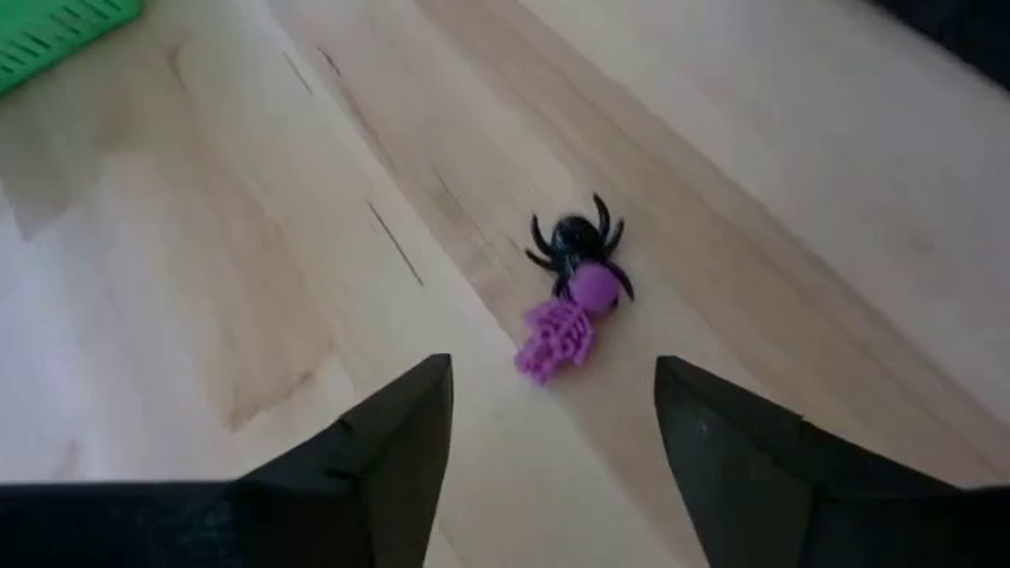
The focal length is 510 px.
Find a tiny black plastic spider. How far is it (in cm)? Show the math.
Location: (584, 243)
Opposite edges: (530, 258), (616, 246)
Span in the image = √((616 - 530)² + (258 - 246)²) = 87 px
Actual span ≈ 2.5 cm
Distance from the camera = focal length × actual span / span in the image = 510 × 2.5 / 87 = 14.7 cm
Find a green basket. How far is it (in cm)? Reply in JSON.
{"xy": [48, 26], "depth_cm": 20.6}
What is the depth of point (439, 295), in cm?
15.5
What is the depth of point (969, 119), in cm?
13.2
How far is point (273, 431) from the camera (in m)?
0.16
